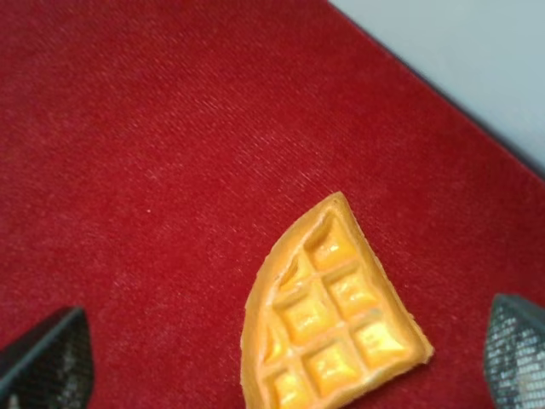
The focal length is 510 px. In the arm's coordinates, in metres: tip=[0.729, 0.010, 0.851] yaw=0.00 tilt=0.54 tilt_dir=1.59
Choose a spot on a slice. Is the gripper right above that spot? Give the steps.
Slice: pixel (329, 332)
Spot straight below the gripper: (284, 316)
Offset right in the image ~ 0.018 m
Offset up in the image ~ -0.006 m
Image right, in the arm's axes = (cos(yaw), sin(yaw)) = (cos(0.00), sin(0.00)) = (1.000, 0.000)
Image up, in the arm's axes = (-sin(yaw), cos(yaw)) = (0.000, 1.000)
Move = offset right * image right + offset up * image up = 0.018 * (1.000, 0.000) + (-0.006) * (0.000, 1.000) = (0.018, -0.006) m
Goal = tip + move = (0.729, 0.010) + (0.018, -0.006) = (0.747, 0.004) m
Length of the move = sqrt(0.018**2 + (-0.006)**2) = 0.019 m
Lined up (within 0.02 m)? 0.019 < 0.02, so yes
